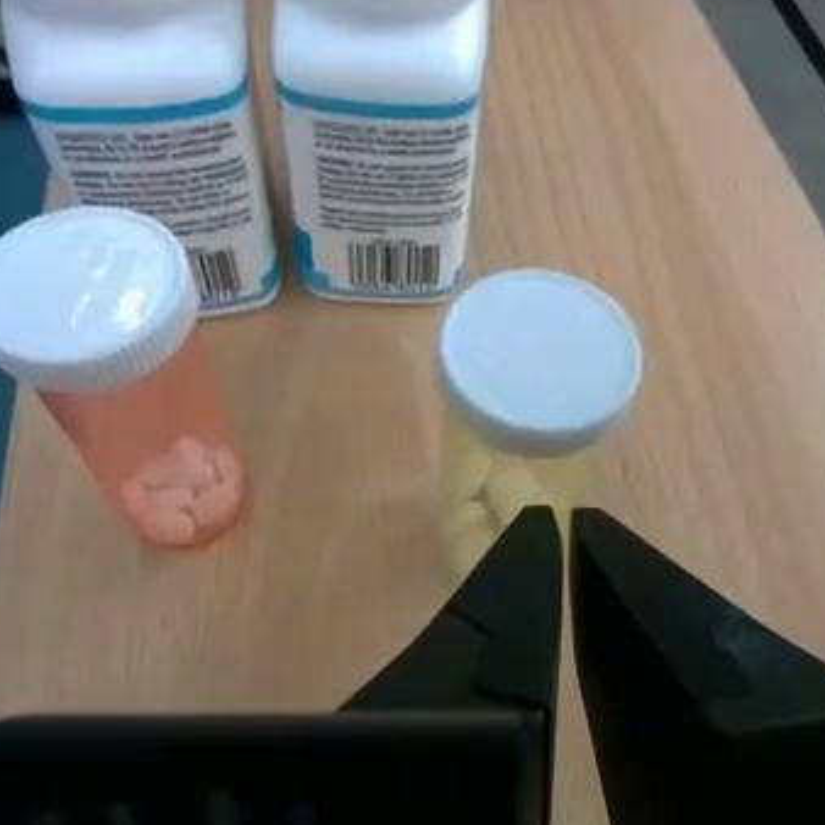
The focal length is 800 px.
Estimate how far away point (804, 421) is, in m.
0.175
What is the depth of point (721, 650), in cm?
6.7
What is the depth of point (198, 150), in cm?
13.7
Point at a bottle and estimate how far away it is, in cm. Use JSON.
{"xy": [81, 294], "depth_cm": 9.9}
